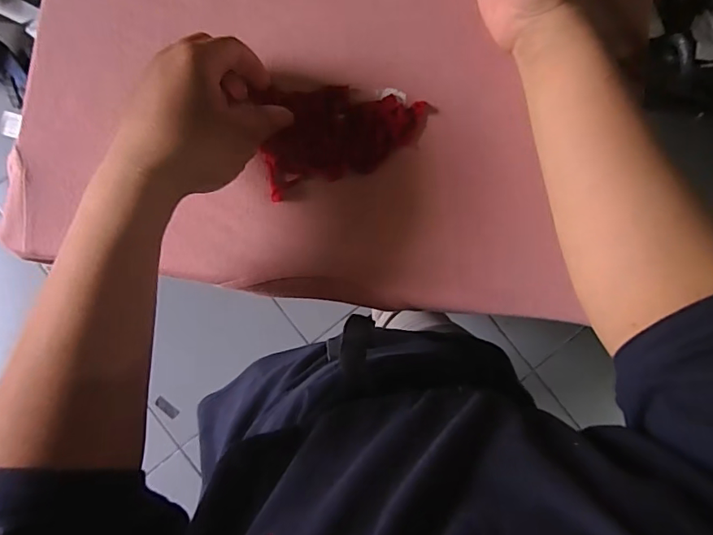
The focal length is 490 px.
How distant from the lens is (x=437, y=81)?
1.036 ft

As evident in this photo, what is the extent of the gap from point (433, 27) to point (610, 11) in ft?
0.383

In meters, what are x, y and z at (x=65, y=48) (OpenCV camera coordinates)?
(-0.186, -0.140, 0.316)

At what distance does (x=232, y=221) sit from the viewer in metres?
0.310

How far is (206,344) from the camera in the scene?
4.943 ft

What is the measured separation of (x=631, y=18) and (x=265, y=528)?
374mm

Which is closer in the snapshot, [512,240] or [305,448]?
[305,448]

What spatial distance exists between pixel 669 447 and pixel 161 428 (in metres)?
1.200

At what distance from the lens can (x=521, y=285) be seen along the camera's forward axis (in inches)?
11.94

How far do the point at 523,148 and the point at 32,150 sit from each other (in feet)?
1.011

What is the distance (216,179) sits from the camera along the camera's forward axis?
0.263m

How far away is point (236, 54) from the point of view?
0.914 ft

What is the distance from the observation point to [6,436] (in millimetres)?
229

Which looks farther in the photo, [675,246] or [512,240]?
[512,240]

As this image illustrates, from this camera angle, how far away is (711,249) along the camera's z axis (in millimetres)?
245

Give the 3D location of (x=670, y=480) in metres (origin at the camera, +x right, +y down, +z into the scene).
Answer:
(0.130, 0.088, 0.199)

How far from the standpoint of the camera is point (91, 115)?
319 mm

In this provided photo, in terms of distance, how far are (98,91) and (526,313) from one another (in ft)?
1.003

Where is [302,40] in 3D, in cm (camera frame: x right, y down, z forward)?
(-3.5, -14.8, 31.8)

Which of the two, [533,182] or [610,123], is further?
[533,182]
